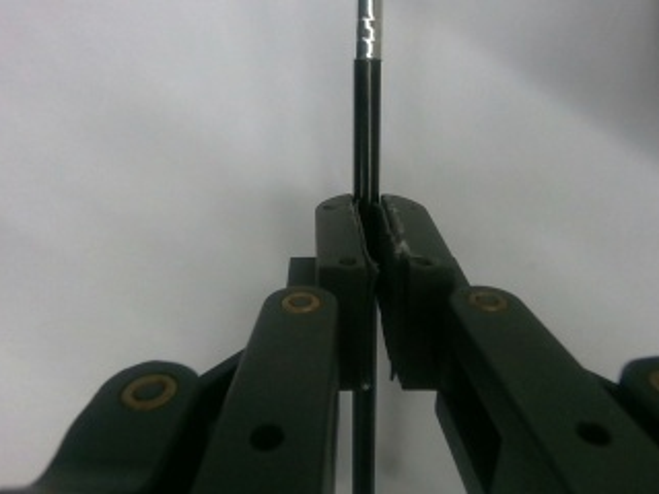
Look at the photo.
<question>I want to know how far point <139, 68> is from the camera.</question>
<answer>12.4 cm.</answer>
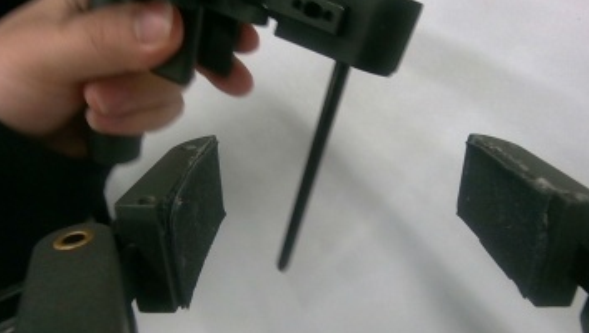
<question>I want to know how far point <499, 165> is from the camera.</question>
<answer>8.2 cm.</answer>
